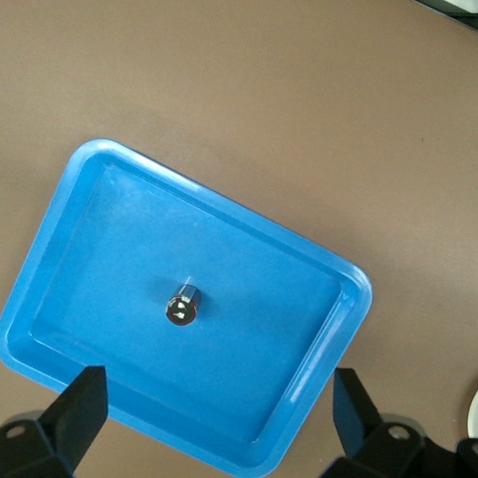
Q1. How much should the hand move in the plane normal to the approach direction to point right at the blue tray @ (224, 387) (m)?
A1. Move 0.012 m to the left and 0.125 m down.

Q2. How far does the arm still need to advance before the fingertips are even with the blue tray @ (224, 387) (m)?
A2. Estimated 0.262 m.

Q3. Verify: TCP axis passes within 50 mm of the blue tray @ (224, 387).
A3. no

